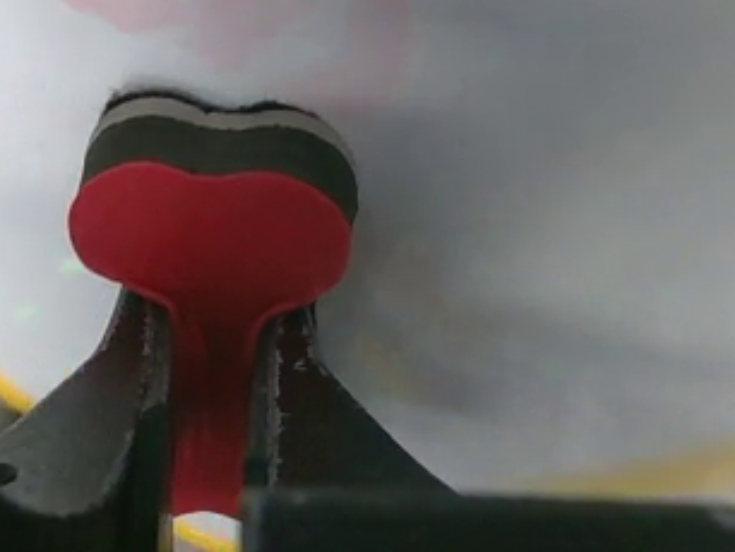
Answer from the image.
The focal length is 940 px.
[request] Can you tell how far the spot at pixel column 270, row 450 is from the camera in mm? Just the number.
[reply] 85
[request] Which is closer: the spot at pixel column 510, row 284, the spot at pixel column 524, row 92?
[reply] spot at pixel column 524, row 92
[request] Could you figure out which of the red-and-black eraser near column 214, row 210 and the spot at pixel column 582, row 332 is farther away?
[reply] spot at pixel column 582, row 332
